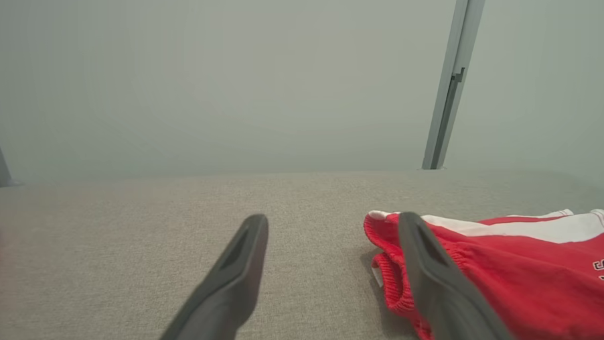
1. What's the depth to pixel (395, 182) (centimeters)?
about 46.0 cm
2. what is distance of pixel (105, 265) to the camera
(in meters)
about 0.287 m
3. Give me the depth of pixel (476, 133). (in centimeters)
about 84.6 cm
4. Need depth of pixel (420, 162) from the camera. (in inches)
about 33.6 in
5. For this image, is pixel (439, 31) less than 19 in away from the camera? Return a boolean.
false
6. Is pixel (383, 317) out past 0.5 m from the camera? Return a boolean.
false
